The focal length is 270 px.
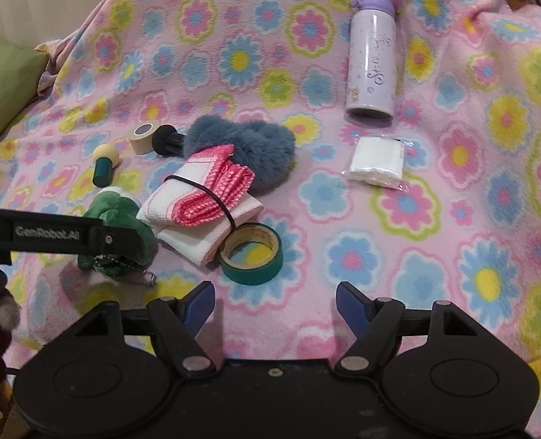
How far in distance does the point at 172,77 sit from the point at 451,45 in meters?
0.382

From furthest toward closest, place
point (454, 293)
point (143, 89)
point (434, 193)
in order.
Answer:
point (143, 89)
point (434, 193)
point (454, 293)

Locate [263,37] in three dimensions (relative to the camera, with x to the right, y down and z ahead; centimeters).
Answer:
(-1.1, -24.7, 30.6)

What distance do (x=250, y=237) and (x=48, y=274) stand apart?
223 millimetres

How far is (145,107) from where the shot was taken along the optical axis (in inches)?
14.42

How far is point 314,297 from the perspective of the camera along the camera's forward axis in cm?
18.2

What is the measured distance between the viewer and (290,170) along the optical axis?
266mm

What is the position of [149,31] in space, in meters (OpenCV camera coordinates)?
(-0.193, -0.295, 0.316)

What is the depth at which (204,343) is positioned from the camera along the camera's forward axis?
6.60 inches

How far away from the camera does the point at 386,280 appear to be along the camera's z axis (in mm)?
180

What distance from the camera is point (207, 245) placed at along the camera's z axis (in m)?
0.178

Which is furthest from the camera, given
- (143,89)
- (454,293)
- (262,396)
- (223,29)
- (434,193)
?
(143,89)

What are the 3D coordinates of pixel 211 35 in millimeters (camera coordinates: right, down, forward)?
(-86, -260, 312)

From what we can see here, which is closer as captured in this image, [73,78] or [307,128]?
[307,128]

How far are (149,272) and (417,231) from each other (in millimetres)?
219

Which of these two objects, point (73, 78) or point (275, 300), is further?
point (73, 78)

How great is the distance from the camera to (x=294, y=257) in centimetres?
20.3

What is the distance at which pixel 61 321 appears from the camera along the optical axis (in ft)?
0.587

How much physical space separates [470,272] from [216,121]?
9.77 inches

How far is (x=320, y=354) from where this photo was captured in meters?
0.159

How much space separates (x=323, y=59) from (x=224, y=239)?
28.0cm

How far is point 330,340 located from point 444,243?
0.402ft

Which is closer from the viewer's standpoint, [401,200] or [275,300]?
[275,300]
